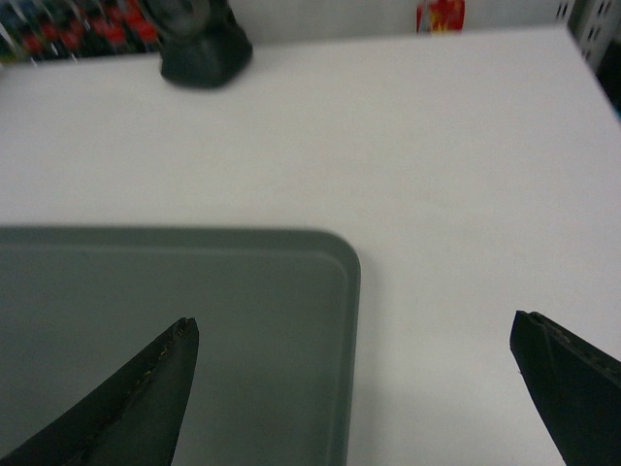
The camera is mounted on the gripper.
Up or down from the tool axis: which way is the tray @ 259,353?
down
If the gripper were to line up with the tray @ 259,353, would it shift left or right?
left
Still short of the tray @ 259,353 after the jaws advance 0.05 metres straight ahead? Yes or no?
yes
